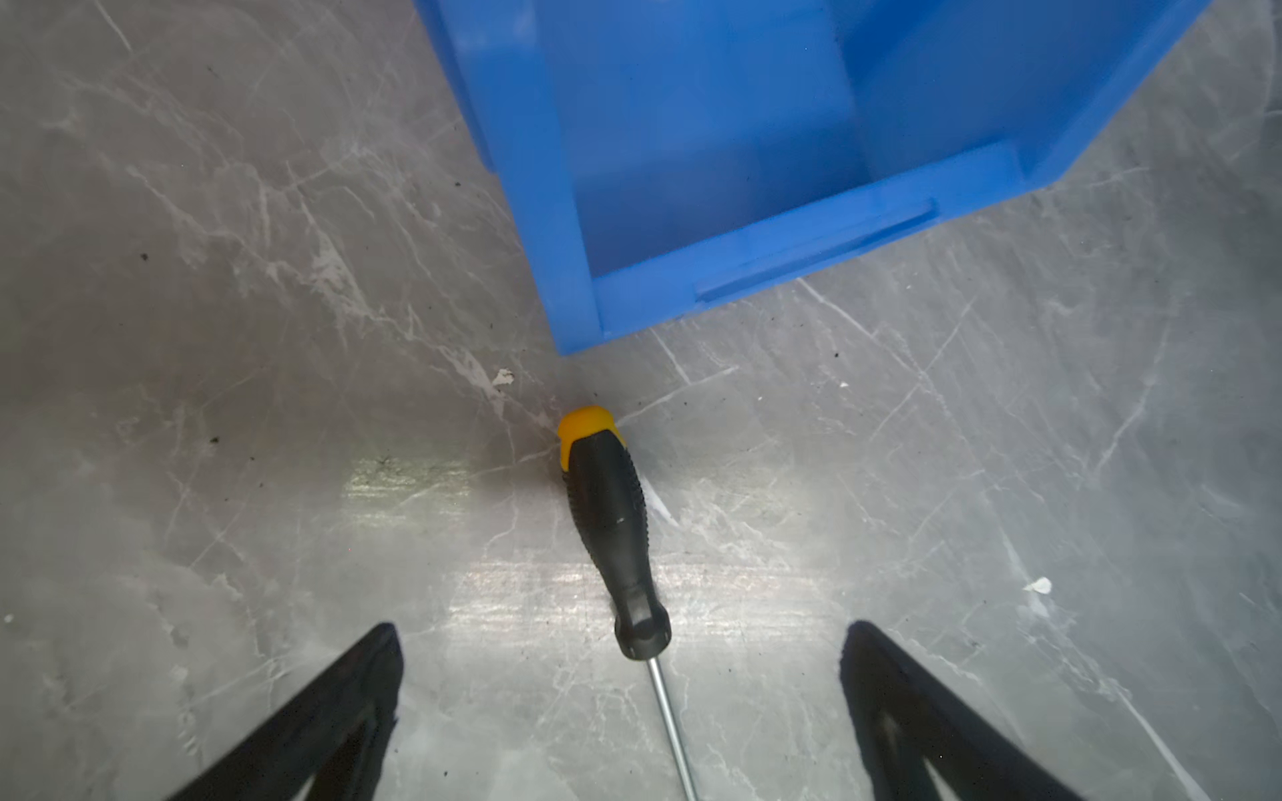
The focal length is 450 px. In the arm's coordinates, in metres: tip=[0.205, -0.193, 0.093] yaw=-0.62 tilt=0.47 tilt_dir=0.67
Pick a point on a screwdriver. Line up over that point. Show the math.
Screwdriver: at (603, 485)
Where the gripper would land: (601, 550)
Error right in the picture ≈ -0.001 m
Error up in the picture ≈ 0.022 m
Picture right, in the arm's axes = (cos(yaw), sin(yaw)) = (cos(-0.62), sin(-0.62)) = (0.814, -0.581)
Picture up, in the arm's axes = (-sin(yaw), cos(yaw)) = (0.581, 0.814)
Move = error right · picture right + error up · picture up = -0.001 · (0.814, -0.581) + 0.022 · (0.581, 0.814) = (0.012, 0.018) m
Target = tip + move = (0.205, -0.193) + (0.012, 0.018) = (0.217, -0.175) m
Distance to move = √(0.012² + 0.018²) = 0.022 m
Lined up already (within 0.02 m)? 0.022 ≥ 0.02, so no
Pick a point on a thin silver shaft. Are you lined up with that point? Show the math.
Thin silver shaft: at (656, 674)
Where the gripper would land: (601, 550)
Error right in the picture ≈ 0.024 m
Error up in the picture ≈ -0.056 m
Picture right, in the arm's axes = (cos(yaw), sin(yaw)) = (cos(-0.62), sin(-0.62)) = (0.814, -0.581)
Picture up, in the arm's axes = (-sin(yaw), cos(yaw)) = (0.581, 0.814)
Move = error right · picture right + error up · picture up = 0.024 · (0.814, -0.581) + (-0.056) · (0.581, 0.814) = (-0.013, -0.060) m
Target = tip + move = (0.205, -0.193) + (-0.013, -0.060) = (0.192, -0.253) m
Distance to move = √((-0.013)² + (-0.060)²) = 0.061 m
Lined up (within 0.02 m)? 0.061 ≥ 0.02, so no
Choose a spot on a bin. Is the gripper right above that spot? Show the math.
Bin: at (714, 145)
Where the gripper would land: (601, 550)
Error right in the picture ≈ 0.044 m
Error up in the picture ≈ 0.138 m
Picture right, in the arm's axes = (cos(yaw), sin(yaw)) = (cos(-0.62), sin(-0.62)) = (0.814, -0.581)
Picture up, in the arm's axes = (-sin(yaw), cos(yaw)) = (0.581, 0.814)
Move = error right · picture right + error up · picture up = 0.044 · (0.814, -0.581) + 0.138 · (0.581, 0.814) = (0.116, 0.087) m
Target = tip + move = (0.205, -0.193) + (0.116, 0.087) = (0.321, -0.106) m
Distance to move = √(0.116² + 0.087²) = 0.145 m
Lined up (within 0.02 m)? 0.145 ≥ 0.02, so no
